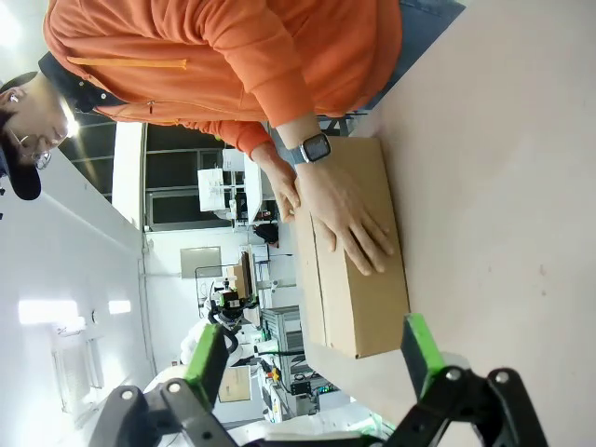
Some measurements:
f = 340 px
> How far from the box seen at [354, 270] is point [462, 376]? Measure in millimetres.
approx. 406 millimetres
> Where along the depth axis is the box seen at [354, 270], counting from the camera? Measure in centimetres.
approx. 49.8 centimetres
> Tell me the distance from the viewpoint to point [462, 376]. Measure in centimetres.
approx. 9.3 centimetres
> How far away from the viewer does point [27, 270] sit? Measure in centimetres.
approx. 191.9 centimetres
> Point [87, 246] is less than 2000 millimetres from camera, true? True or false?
false
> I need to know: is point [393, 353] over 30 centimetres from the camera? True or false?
true
